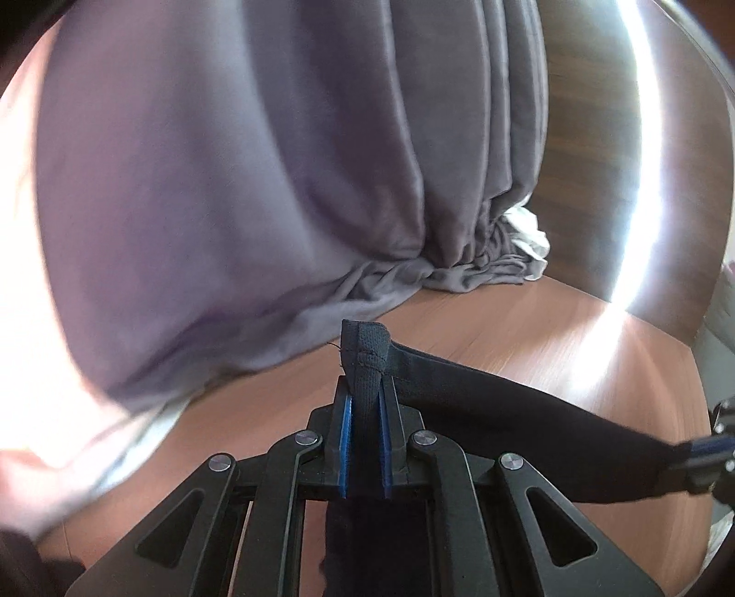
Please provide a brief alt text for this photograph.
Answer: A gripper holds a piece of fabric above a brown surface, with draped material in the background.
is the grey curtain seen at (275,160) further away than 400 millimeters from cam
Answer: No
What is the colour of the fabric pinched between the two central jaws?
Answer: Black or very dark navy
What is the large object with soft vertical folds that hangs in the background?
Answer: A curtain
